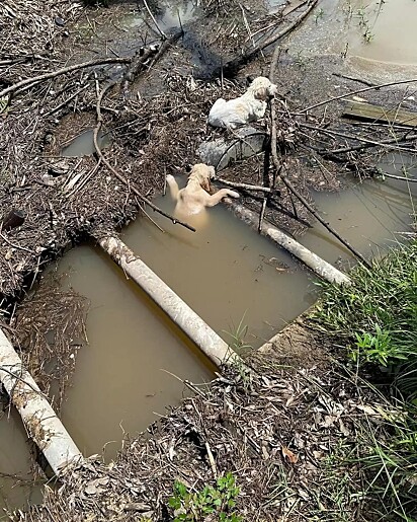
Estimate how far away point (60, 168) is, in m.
5.219
